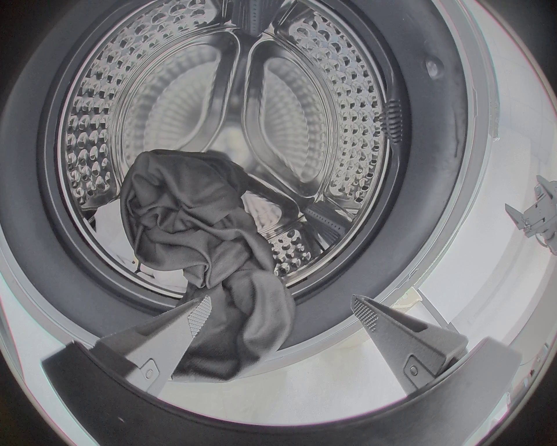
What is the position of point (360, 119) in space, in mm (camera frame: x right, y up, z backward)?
(164, 206, -240)

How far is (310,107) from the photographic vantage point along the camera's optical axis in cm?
29.0

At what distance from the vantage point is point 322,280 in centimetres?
17.2

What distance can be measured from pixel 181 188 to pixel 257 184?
7.63 inches

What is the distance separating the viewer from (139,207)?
13.5 centimetres

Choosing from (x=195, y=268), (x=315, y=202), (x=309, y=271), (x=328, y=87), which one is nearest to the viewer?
(x=195, y=268)

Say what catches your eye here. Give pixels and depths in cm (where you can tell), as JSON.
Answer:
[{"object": "dark garment", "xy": [191, 214], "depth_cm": 15.4}, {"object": "grey door seal", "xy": [360, 255], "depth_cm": 15.2}, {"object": "white cloth", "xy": [110, 226]}, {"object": "drum", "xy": [314, 75]}]

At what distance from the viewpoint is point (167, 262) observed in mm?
137

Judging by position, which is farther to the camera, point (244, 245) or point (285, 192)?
point (285, 192)

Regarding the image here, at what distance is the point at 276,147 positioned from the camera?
299 mm

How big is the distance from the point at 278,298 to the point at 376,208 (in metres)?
0.15

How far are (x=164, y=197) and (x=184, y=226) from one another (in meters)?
0.04

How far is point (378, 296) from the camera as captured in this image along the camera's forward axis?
0.12 meters

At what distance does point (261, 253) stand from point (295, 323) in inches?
3.43

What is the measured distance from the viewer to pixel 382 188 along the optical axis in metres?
0.14

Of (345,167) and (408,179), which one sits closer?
(408,179)

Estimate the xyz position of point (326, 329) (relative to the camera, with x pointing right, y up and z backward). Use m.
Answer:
(0.053, -0.114, -0.136)

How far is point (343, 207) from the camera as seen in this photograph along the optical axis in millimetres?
328
